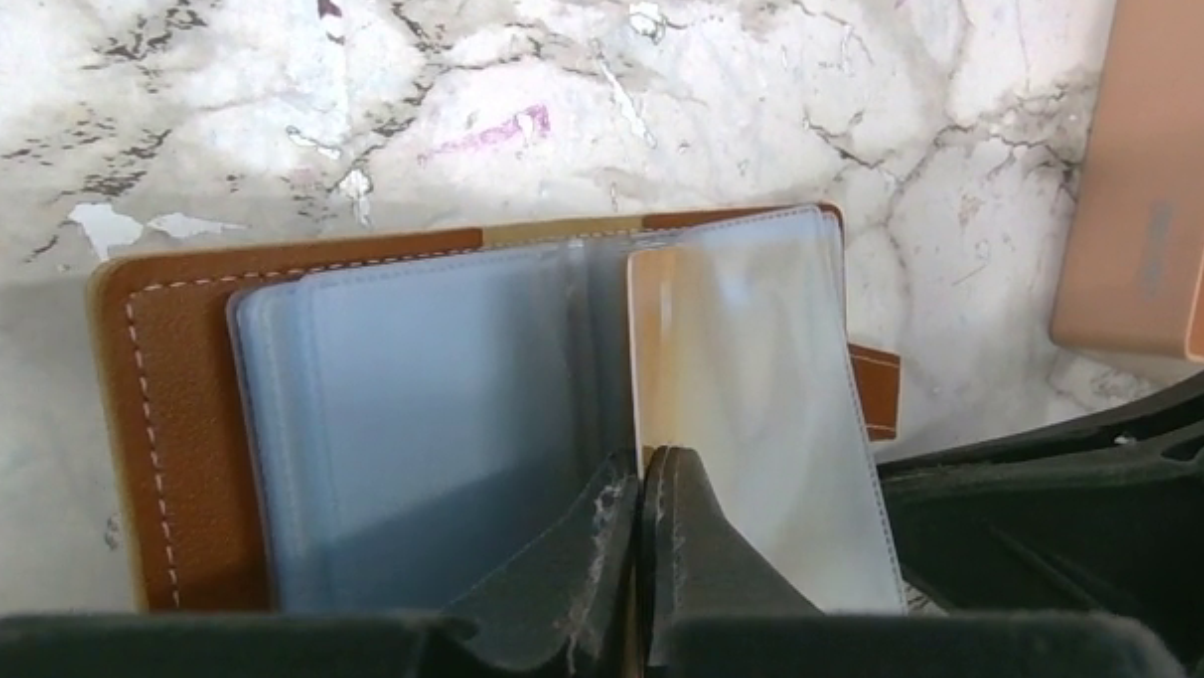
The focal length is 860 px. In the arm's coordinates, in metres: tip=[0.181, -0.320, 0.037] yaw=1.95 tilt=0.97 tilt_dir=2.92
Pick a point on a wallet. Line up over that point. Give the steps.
Wallet: at (163, 295)
Spot straight below the gripper: (568, 437)
Offset right in the image ≈ -0.072 m
Offset up in the image ≈ 0.032 m
Image right, in the arm's axes = (cos(yaw), sin(yaw)) = (cos(1.95), sin(1.95)) = (-0.370, 0.929)
Image up, in the arm's axes = (-sin(yaw), cos(yaw)) = (-0.929, -0.370)
Move = offset right × image right + offset up × image up = -0.072 × (-0.370, 0.929) + 0.032 × (-0.929, -0.370) = (-0.003, -0.079) m
Target = tip + move = (0.181, -0.320) + (-0.003, -0.079) = (0.178, -0.399) m
Length of the move = √((-0.003)² + (-0.079)²) = 0.079 m
Lined up before moving (within 0.02 m)? 0.079 ≥ 0.02, so no
